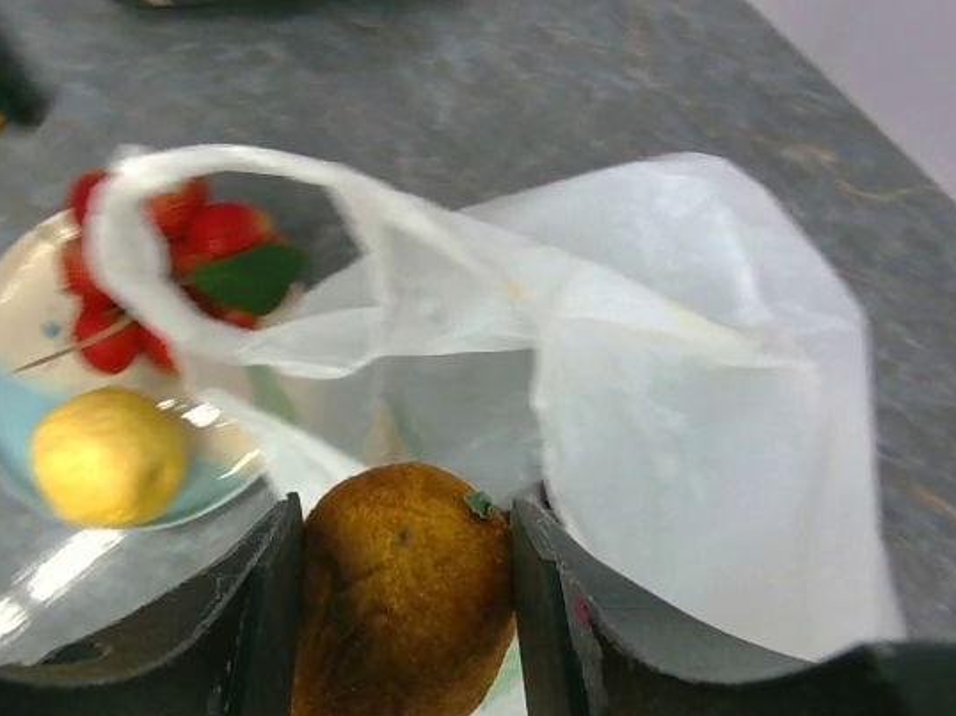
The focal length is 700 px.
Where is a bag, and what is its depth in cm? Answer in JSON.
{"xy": [626, 334], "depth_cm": 27.6}
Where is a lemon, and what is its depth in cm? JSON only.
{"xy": [109, 453], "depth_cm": 33.9}
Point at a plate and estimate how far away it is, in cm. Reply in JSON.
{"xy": [22, 311], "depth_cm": 42.2}
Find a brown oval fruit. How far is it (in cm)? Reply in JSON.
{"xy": [409, 604], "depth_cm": 12.7}
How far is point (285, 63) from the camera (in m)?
0.464
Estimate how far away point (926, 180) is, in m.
0.467
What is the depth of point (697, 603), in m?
0.253
